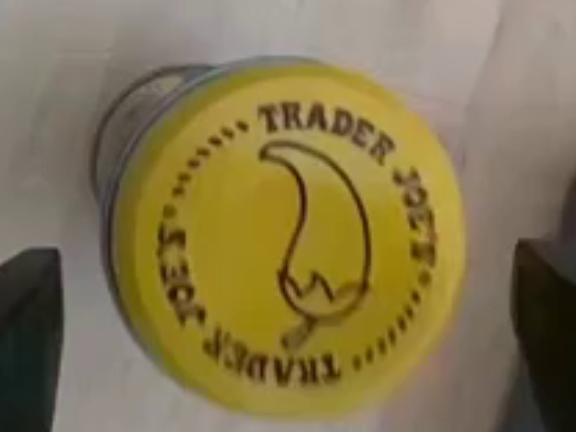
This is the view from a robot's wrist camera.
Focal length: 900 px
[request] Tell me how far into the scene the yellow-lidded jar near column 286, row 239 sits, measured from the camera.
A) 11.9 centimeters
B) 6.1 centimeters
[reply] A) 11.9 centimeters
[request] In the actual world, the yellow-lidded jar near column 286, row 239 is how far from the surface at column 159, row 45?
A) 18.6 centimeters
B) 11.0 centimeters
[reply] B) 11.0 centimeters
[request] In this picture, how far from the camera is the surface at column 566, row 95?
A) 35.7 centimeters
B) 24.4 centimeters
[reply] B) 24.4 centimeters
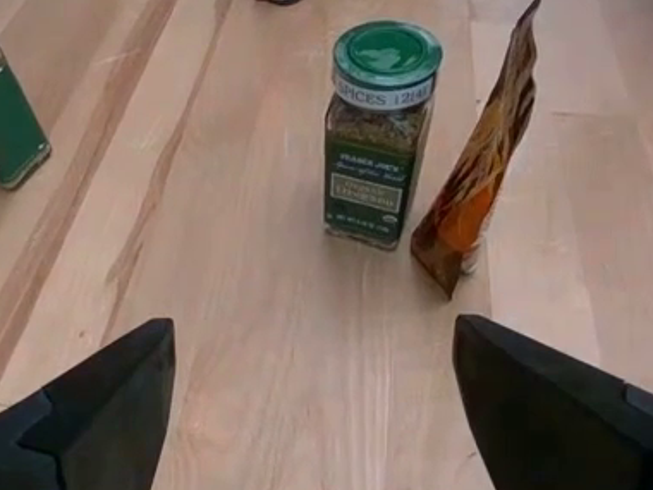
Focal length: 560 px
[request] Tell me how far into the scene the surface at column 370, row 152 sits, measured from the camera.
A) 16.9 centimeters
B) 24.9 centimeters
C) 36.7 centimeters
D) 11.5 centimeters
[reply] B) 24.9 centimeters
[request] In the actual world, the surface at column 409, row 167 is how far from the green-lidded jar near column 382, row 131?
[reply] 2.5 centimeters
[request] In this picture, how far from the camera is the surface at column 382, row 54?
A) 23.1 centimeters
B) 41.5 centimeters
[reply] A) 23.1 centimeters
